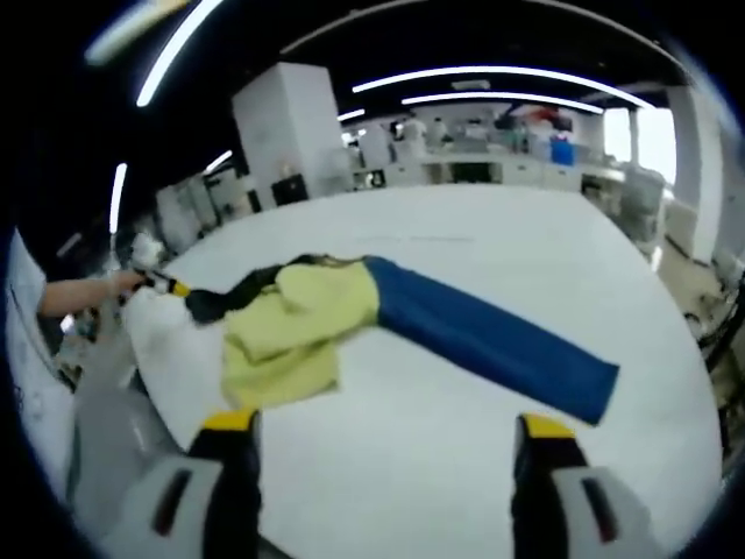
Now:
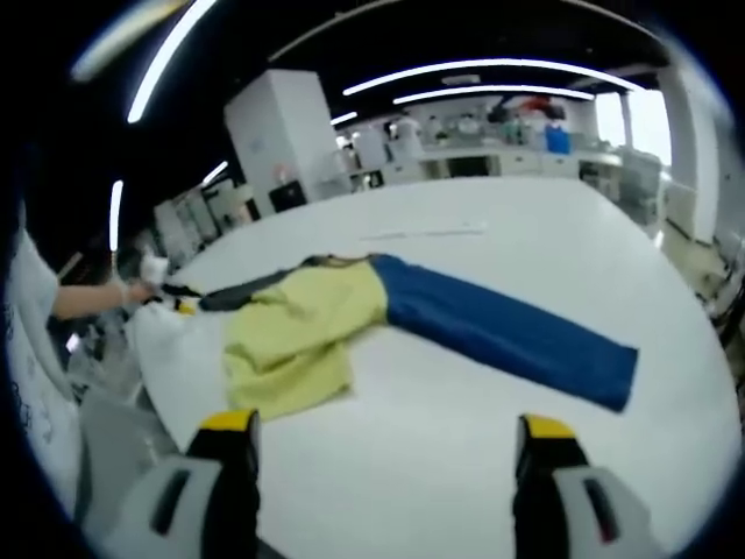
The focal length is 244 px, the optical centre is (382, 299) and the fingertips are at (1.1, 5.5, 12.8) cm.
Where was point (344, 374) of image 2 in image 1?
[335, 371]
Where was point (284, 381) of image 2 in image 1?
[277, 374]
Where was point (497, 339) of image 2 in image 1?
[482, 347]
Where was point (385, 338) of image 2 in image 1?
[375, 338]
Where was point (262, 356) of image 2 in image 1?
[257, 349]
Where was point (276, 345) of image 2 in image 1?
[271, 338]
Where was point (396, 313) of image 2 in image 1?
[387, 315]
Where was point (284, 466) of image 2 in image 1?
[274, 454]
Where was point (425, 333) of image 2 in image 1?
[413, 336]
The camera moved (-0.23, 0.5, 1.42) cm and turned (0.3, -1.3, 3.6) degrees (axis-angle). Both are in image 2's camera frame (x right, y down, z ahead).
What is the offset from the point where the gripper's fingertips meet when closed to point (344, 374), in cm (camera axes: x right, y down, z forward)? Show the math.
In image 1: (335, 371)
Lens distortion: small
Without the rotation = (335, 371) rotated by (-0.3, 1.3, -3.6) degrees = (345, 375)
Disparity in x = 345 − 344 = 1 px, too small to triangulate
Depth ≈ 25.2 cm
Right of the camera ≈ -4.1 cm
Down from the camera ≈ 8.1 cm
From the fingertips = (right, down, depth) − fingertips = (-4.1, 8.1, 25.2) − (1.1, 5.5, 12.8) = (-5.2, 2.6, 12.4) cm
Is that point where the fingertips would close? no
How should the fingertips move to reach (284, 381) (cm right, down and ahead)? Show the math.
In image 1: (277, 374)
Lens distortion: small
Without the rotation = (277, 374) rotated by (-0.3, 1.3, -3.6) degrees = (288, 381)
Disparity in x = 288 − 284 = 4 px, too small to triangulate
Depth ≈ 26.3 cm
Right of the camera ≈ -11.7 cm
Down from the camera ≈ 9.8 cm
From the fingertips = (right, down, depth) − fingertips = (-11.7, 9.8, 26.3) − (1.1, 5.5, 12.8) = (-12.8, 4.3, 13.5) cm
Is that point where the fingertips would close? no
